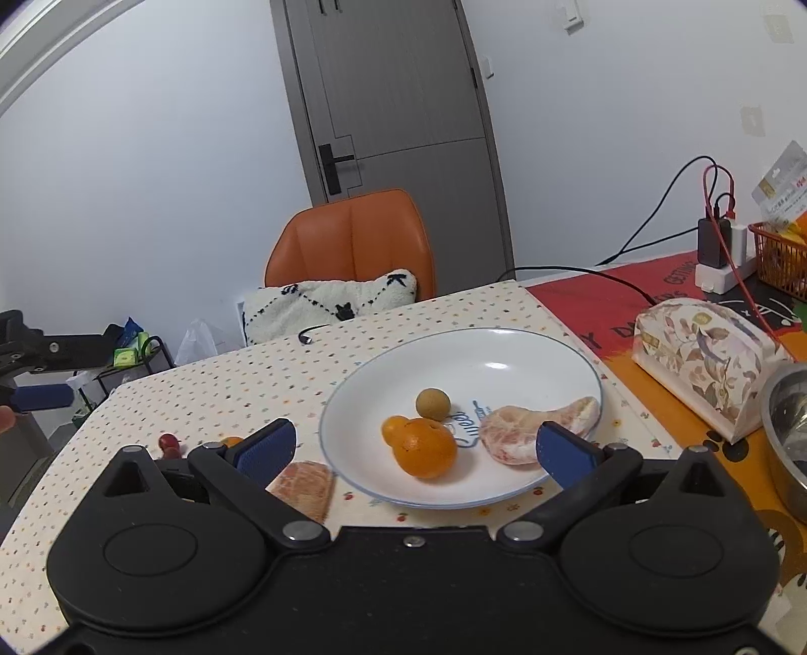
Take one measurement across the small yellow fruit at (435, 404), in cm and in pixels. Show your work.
Actual span ≈ 2.7 cm
Edge pixels: (416, 400), (449, 407)
Span in pixels = √((449 - 416)² + (407 - 400)²) = 34 px
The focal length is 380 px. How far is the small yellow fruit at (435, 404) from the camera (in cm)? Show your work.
Distance = focal length × actual span / span in pixels = 380 × 2.7 / 34 = 30.2 cm
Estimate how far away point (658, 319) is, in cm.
27.4
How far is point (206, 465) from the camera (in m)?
0.074
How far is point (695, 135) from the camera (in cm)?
54.7
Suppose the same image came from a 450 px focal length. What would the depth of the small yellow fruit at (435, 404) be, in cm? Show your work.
Distance = focal length × actual span / span in pixels = 450 × 2.7 / 34 = 35.7 cm
